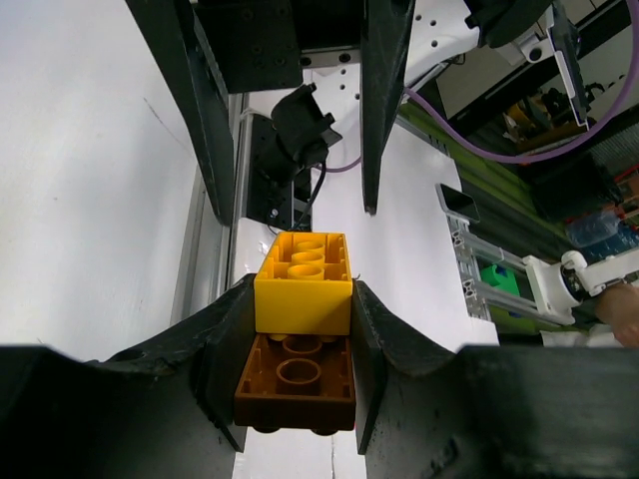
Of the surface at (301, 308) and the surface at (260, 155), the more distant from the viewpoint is the surface at (260, 155).
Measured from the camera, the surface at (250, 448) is sixteen inches away.
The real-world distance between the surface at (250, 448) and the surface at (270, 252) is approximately thirteen inches.
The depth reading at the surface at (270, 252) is six inches.
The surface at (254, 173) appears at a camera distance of twenty-two inches.
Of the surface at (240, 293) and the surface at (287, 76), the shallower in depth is the surface at (240, 293).
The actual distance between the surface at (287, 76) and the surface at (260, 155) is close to fifteen inches.
